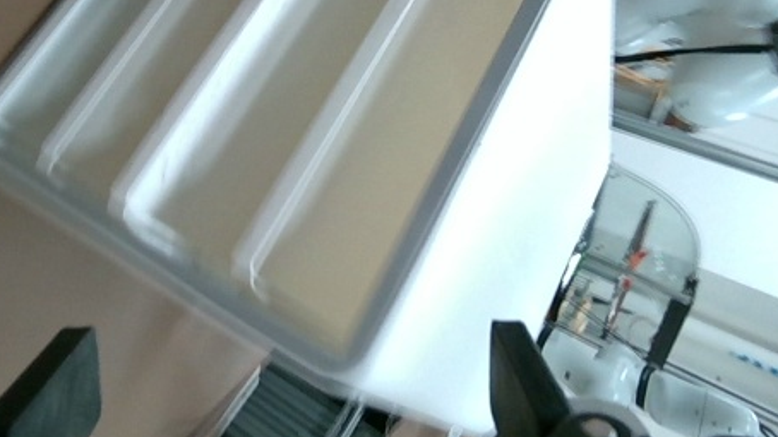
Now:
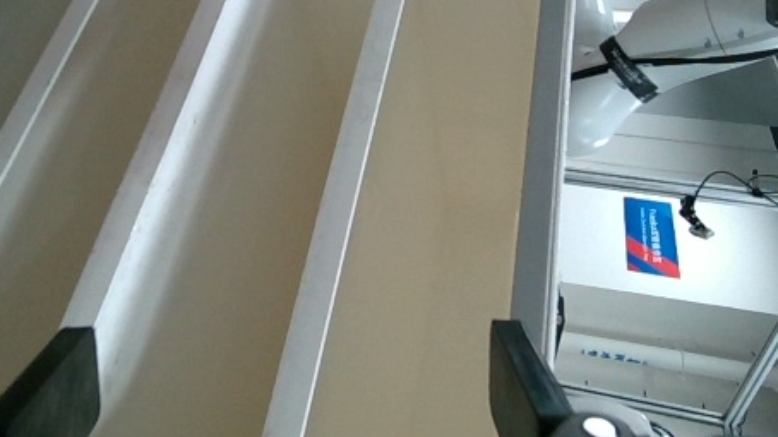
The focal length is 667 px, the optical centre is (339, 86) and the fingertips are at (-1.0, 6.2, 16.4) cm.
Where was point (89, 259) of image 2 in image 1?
[179, 87]
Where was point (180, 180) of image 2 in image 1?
[261, 50]
